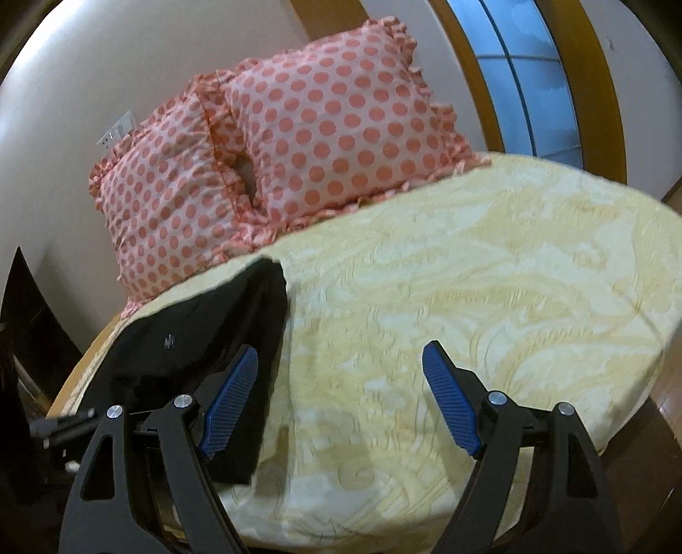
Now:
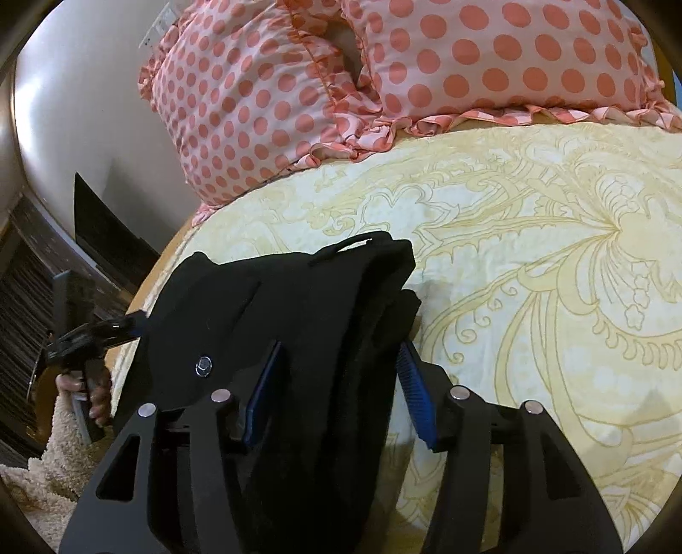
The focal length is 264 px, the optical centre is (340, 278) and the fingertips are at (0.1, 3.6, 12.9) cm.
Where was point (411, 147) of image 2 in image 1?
[286, 239]
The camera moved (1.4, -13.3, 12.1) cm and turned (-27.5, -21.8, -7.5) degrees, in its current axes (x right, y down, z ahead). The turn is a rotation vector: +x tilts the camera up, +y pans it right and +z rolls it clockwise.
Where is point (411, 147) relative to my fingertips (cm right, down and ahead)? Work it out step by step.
Match in image 1: (286, 239)
Lens distortion: too large to triangulate
Estimated depth ≈ 25.0 cm
Right of the camera ≈ 7.7 cm
Down from the camera ≈ -14.0 cm
From the fingertips = (right, down, depth) - fingertips = (7.7, -14.0, 25.0) - (0.1, 3.6, 12.9) = (7.6, -17.6, 12.1) cm
Between the fingers? no
